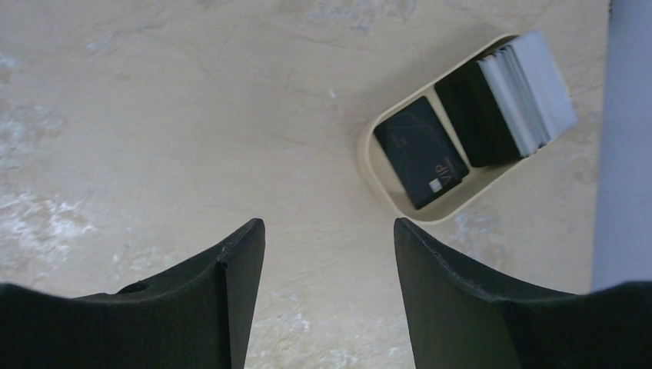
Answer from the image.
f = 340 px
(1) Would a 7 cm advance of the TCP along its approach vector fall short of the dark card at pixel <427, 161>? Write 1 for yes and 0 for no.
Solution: 1
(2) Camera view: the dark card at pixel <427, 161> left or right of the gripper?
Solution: right
